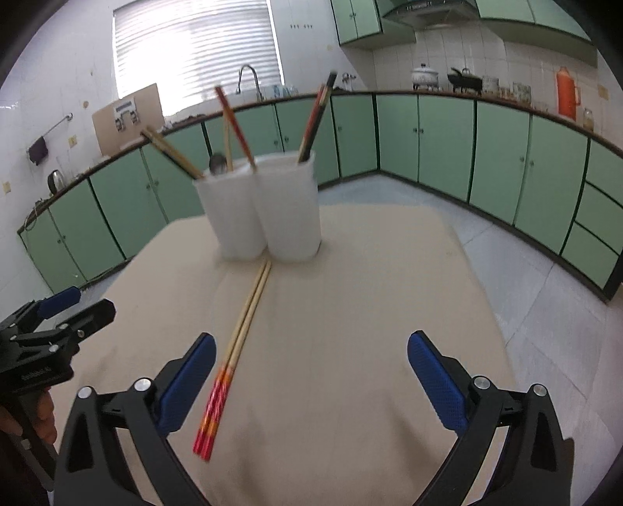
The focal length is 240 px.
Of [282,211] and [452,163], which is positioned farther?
[452,163]

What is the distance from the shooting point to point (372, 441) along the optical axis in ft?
0.415

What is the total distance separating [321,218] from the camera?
38.5 centimetres

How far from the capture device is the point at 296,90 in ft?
5.906

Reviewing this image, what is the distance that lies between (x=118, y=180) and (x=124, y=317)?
4.741ft

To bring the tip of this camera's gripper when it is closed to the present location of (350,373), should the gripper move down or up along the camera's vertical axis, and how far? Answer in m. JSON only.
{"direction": "down", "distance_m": 0.050}

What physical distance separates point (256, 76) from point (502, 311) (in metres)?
2.255

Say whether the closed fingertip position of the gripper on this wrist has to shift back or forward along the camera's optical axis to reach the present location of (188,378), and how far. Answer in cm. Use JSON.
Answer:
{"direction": "back", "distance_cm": 5.2}

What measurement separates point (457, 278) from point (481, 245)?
1.124m

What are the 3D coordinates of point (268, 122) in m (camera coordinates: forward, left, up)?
(1.387, 0.285, 0.956)

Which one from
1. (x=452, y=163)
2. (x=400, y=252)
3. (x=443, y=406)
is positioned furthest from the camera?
(x=452, y=163)

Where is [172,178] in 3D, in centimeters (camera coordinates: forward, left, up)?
(130.4, 91.1, 56.5)

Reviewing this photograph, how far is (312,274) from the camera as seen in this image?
0.277 m

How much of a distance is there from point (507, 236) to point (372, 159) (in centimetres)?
133.4

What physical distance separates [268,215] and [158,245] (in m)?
0.300

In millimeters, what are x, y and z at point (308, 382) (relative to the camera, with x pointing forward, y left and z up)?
(173, 2, -93)

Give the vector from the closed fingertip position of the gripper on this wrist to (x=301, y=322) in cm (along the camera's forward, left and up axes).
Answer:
(9.5, 1.1, -1.9)

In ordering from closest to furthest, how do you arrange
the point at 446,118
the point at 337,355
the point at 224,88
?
the point at 337,355 < the point at 446,118 < the point at 224,88

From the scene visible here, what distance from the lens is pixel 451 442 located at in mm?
110

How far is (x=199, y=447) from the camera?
0.127 metres

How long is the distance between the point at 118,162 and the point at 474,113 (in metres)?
2.227

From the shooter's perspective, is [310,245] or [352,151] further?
[352,151]

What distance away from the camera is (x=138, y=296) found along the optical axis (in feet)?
0.958

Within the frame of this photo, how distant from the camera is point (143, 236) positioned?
1.383 m

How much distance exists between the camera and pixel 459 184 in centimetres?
133.0

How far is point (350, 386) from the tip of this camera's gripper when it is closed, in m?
0.073

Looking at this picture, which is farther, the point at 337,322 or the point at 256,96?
the point at 256,96
